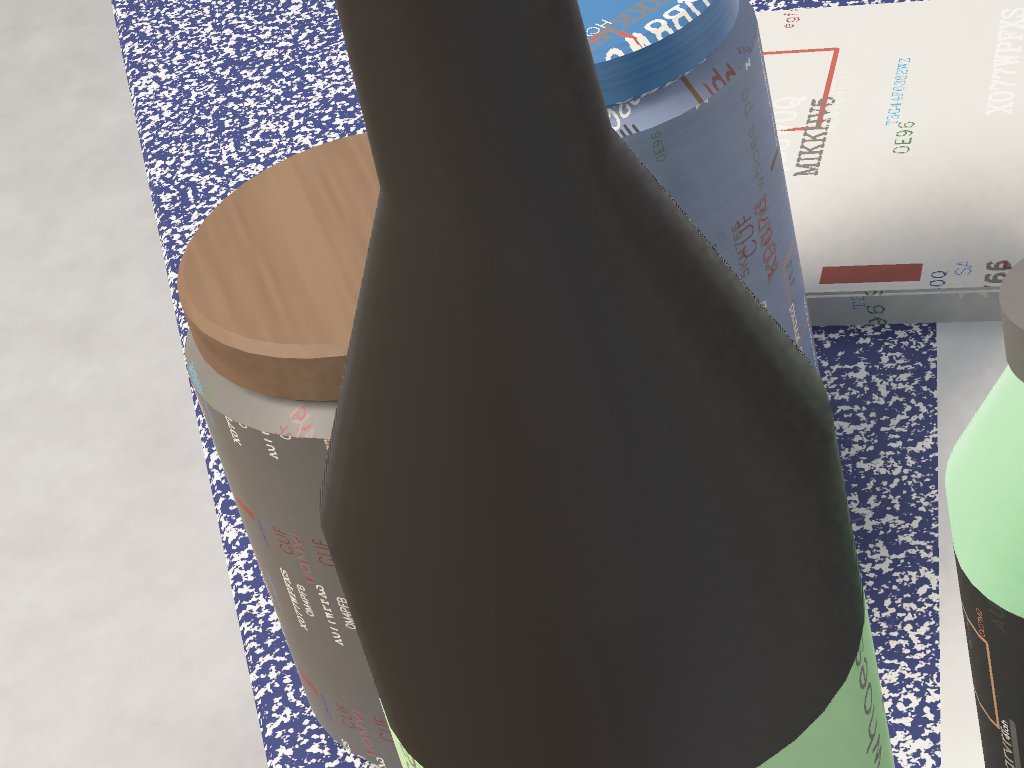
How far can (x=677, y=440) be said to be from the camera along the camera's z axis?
1.114ft

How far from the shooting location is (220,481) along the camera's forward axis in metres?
0.69

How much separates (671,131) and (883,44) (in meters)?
0.22

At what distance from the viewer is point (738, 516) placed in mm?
345

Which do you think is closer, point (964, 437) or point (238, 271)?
point (964, 437)

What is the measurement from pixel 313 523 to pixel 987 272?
224 mm

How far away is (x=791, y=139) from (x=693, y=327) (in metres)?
0.41

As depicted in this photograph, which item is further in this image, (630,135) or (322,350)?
(630,135)

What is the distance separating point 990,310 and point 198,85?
0.31 meters

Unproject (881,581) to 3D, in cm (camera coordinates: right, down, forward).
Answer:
(8.8, 4.7, 60.8)

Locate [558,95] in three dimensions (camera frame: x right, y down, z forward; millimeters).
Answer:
(6, -36, 323)

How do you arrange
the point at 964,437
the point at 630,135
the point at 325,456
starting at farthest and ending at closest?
1. the point at 630,135
2. the point at 325,456
3. the point at 964,437

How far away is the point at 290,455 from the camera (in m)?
0.53

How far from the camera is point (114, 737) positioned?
157.3 cm

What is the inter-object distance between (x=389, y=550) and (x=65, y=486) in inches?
57.69

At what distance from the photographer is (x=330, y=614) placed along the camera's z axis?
0.56 m

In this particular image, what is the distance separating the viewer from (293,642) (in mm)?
583

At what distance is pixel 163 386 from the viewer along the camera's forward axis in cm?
185.5

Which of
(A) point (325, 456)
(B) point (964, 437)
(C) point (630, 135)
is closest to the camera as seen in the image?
(B) point (964, 437)

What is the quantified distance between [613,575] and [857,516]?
297 mm

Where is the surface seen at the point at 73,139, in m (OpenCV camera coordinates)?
(-0.372, -0.207, 2.168)

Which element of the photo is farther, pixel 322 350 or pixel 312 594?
pixel 312 594

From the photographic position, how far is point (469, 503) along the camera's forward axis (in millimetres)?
341
